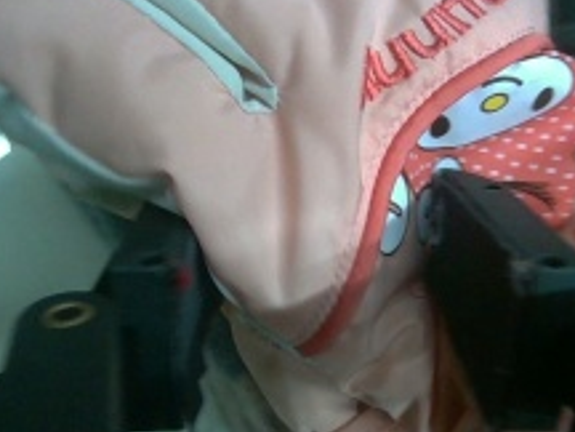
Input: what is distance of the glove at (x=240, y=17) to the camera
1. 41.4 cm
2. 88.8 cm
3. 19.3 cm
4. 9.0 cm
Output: 4. 9.0 cm
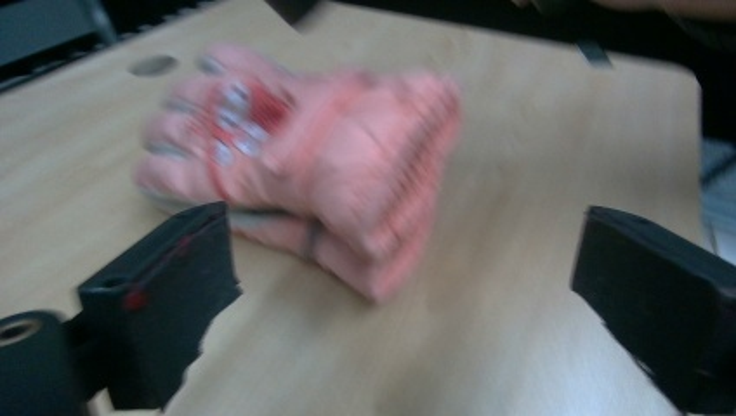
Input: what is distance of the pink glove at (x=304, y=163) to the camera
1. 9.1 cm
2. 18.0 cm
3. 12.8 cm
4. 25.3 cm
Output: 2. 18.0 cm
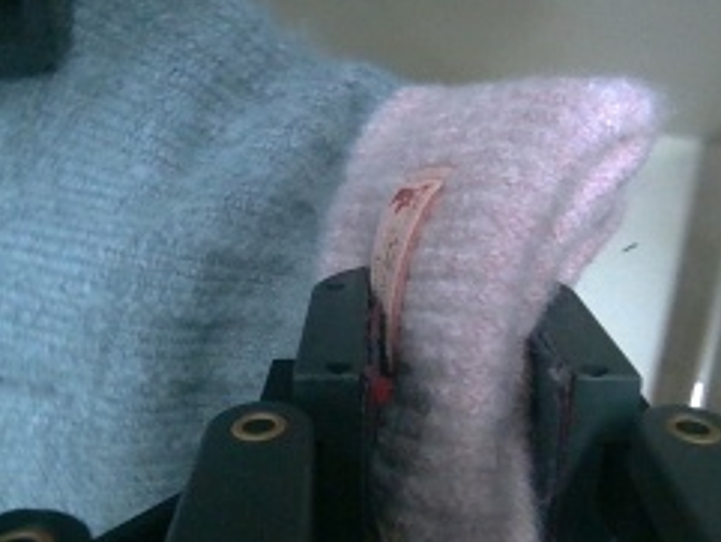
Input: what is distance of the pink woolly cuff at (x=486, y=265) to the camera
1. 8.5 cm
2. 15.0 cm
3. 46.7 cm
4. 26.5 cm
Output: 1. 8.5 cm
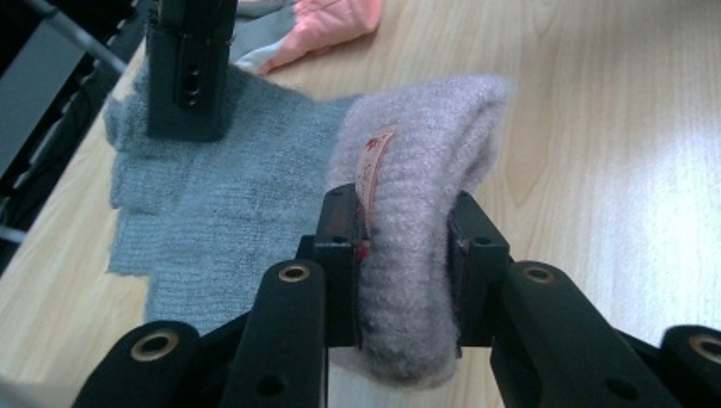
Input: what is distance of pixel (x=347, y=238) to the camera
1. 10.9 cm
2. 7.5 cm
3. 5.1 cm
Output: 2. 7.5 cm
